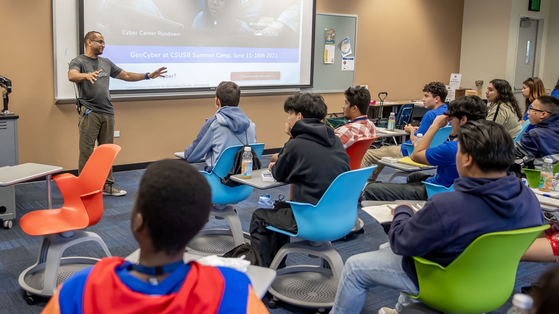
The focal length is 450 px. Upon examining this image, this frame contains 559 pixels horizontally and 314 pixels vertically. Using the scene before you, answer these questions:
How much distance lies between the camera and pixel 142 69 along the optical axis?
5.48m

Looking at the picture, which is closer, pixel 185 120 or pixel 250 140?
pixel 250 140

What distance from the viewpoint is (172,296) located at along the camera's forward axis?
970 mm

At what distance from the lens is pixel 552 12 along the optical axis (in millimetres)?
9469

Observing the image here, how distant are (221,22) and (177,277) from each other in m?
5.45

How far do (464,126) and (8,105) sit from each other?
4.69m

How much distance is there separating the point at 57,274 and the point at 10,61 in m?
3.01

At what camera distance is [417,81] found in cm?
871

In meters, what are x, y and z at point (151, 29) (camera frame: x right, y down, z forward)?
(-1.57, -1.56, 5.48)

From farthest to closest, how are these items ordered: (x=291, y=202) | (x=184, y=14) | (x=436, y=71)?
(x=436, y=71) → (x=184, y=14) → (x=291, y=202)

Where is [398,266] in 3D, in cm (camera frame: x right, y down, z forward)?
(50, 46, 189)

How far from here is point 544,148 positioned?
319 centimetres

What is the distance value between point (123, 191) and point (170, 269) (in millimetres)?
4019

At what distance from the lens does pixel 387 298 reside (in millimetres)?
2682

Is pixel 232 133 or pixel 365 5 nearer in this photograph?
pixel 232 133

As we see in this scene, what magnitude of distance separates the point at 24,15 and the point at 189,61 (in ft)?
6.21

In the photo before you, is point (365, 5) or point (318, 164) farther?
point (365, 5)

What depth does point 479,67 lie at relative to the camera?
9227mm

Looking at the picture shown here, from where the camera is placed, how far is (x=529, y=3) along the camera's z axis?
896 cm

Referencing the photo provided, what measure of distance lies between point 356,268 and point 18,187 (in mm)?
4317

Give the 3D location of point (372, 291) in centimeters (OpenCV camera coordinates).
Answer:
(58, 84, 278)

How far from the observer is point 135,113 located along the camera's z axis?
220 inches

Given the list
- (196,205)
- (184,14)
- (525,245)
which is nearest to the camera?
(196,205)
